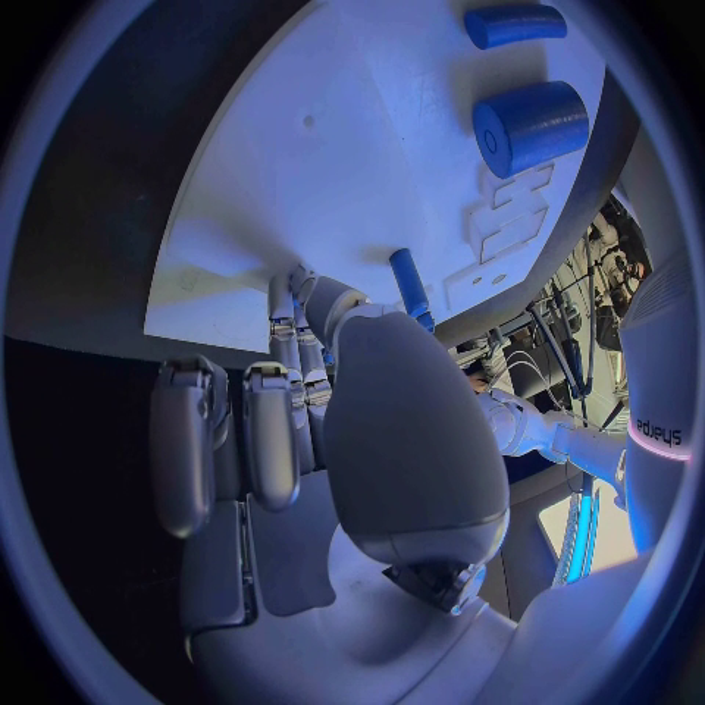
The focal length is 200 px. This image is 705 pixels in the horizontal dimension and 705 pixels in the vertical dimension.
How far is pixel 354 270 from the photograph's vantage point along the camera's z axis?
0.16 meters

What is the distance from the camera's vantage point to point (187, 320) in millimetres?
145

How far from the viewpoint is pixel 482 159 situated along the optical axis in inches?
3.22

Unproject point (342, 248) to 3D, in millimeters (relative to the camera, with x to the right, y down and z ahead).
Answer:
(-3, -57, 130)

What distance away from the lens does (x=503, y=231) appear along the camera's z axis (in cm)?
11.7

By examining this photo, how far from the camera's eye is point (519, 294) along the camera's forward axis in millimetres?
354

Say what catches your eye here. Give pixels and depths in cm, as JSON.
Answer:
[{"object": "peg", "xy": [411, 287], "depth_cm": 12.3}]

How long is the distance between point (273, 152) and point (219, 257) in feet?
0.21

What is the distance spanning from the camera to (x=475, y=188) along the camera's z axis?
0.10m

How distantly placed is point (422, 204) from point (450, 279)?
0.392ft

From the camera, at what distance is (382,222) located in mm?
117

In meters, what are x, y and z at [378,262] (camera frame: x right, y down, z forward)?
(0.025, -0.058, 0.153)

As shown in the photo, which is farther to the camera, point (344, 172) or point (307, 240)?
point (307, 240)

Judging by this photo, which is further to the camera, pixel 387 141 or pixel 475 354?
pixel 475 354

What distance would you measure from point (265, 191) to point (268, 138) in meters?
0.02

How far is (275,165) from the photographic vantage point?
7.0cm

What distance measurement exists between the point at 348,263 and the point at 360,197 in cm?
5.1

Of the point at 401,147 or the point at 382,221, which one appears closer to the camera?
the point at 401,147
